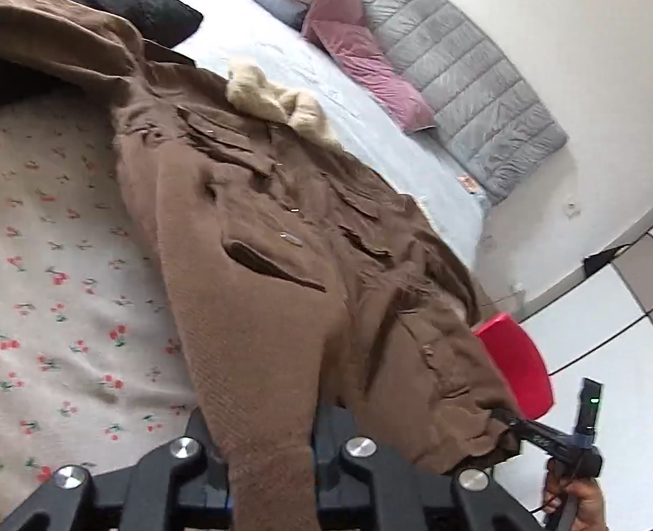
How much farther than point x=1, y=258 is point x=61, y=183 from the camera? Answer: The extra depth of point x=61, y=183 over point x=1, y=258 is 6.5 cm.
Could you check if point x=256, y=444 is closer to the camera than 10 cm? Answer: yes
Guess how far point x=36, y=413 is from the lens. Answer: The distance from the camera to point x=36, y=413 is 14.5 cm.
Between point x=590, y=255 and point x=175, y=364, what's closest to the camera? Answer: Of point x=590, y=255 and point x=175, y=364, the lower depth value goes to point x=175, y=364.
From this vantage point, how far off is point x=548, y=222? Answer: In camera coordinates, point x=548, y=222 has a depth of 175.9 cm.
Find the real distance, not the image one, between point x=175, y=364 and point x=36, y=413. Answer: Going straight from point x=175, y=364 to point x=36, y=413 covers 10.0 cm.
